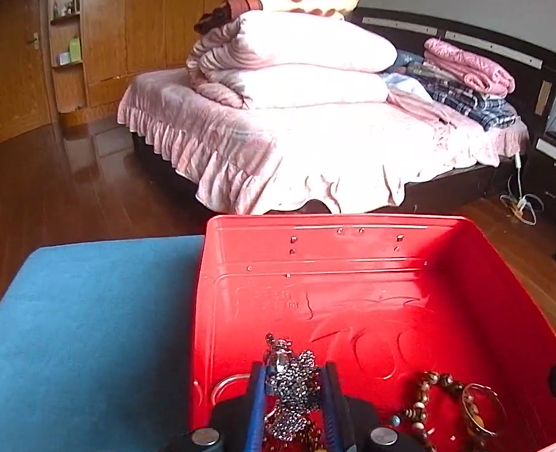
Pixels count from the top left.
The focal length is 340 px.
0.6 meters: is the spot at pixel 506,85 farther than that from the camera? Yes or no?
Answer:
yes
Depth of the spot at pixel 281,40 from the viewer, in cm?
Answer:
89.6 centimeters.
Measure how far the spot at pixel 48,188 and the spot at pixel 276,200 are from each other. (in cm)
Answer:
The distance is about 158.6 centimeters.
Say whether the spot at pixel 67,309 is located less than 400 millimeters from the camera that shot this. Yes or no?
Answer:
yes
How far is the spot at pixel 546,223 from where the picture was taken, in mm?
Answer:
The spot at pixel 546,223 sits about 1543 millimeters away.
